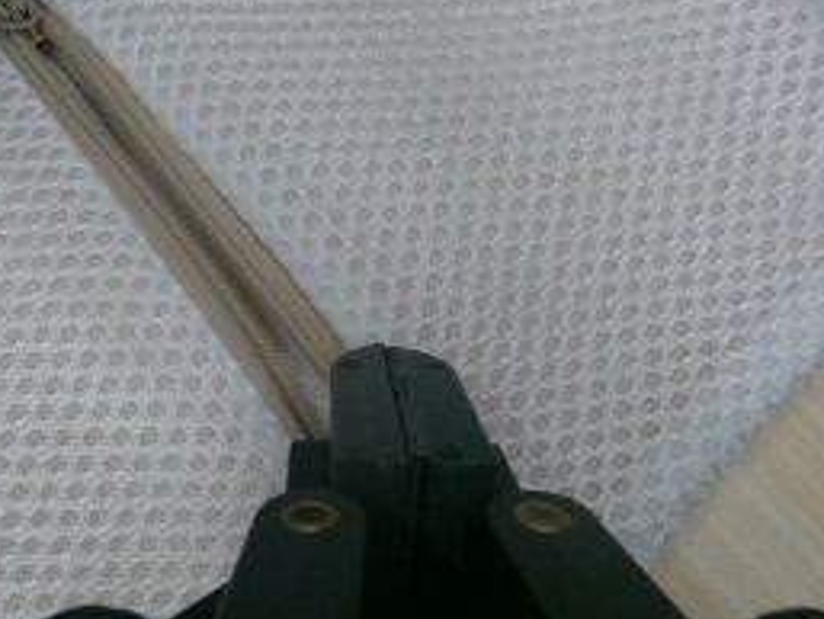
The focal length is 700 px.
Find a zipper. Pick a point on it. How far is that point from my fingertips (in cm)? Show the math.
Where the fingertips would meet: at (381, 405), depth ≈ 11.2 cm
Zipper: at (161, 158), depth ≈ 12.7 cm
Forward = object depth - fingertip depth = 12.7 - 11.2 = 1.5 cm
Right of the fingertips ≈ -3.9 cm
Down from the fingertips ≈ -4.4 cm
Straight-line distance = √(forward² + right² + down²) = √(1.5² + (-3.9)² + (-4.4)²) = 6.1 cm
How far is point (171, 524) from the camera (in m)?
0.106
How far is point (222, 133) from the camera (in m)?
0.126
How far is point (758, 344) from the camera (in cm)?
11.4
